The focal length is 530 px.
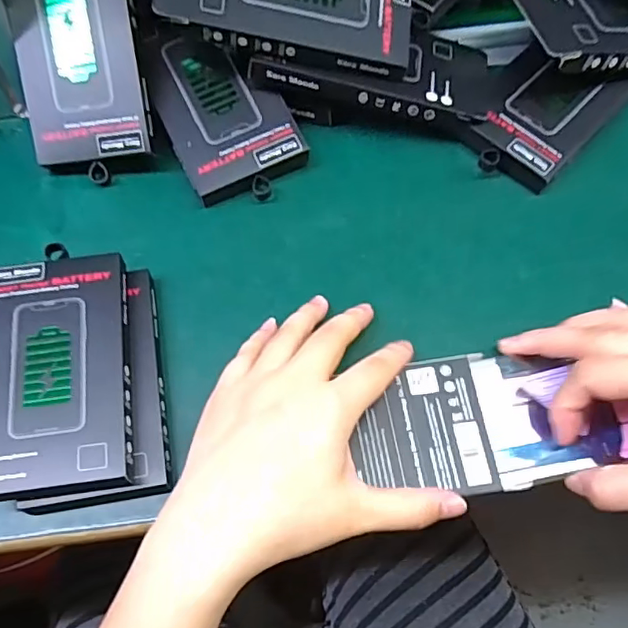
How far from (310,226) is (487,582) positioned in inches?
12.26

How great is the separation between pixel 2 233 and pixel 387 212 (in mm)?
251

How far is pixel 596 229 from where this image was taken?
1.190ft

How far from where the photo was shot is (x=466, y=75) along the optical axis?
0.40 m

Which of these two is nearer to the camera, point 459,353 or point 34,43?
point 459,353

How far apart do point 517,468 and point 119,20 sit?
1.144 feet

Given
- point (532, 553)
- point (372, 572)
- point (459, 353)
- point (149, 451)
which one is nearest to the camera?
point (149, 451)

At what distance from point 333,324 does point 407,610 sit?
0.836ft

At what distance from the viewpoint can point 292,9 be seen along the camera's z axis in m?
0.36

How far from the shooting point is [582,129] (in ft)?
1.26

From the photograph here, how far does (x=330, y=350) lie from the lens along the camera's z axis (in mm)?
275

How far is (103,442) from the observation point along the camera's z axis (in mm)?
261

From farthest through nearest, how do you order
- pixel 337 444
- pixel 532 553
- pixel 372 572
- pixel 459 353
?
1. pixel 532 553
2. pixel 372 572
3. pixel 459 353
4. pixel 337 444

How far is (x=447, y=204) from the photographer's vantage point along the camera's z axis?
0.37 meters

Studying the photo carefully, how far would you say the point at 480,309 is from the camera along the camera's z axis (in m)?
0.33

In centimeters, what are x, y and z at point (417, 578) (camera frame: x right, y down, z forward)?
(8.4, 21.6, 39.8)

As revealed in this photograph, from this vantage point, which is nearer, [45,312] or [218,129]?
[45,312]

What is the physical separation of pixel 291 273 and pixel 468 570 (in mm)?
278

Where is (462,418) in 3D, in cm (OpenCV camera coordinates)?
(8.0, 5.9, 28.1)

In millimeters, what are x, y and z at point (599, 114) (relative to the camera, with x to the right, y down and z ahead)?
(192, -127, 394)

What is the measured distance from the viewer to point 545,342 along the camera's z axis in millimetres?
291

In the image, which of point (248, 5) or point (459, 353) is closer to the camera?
point (459, 353)

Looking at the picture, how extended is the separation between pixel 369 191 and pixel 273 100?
8.5 centimetres
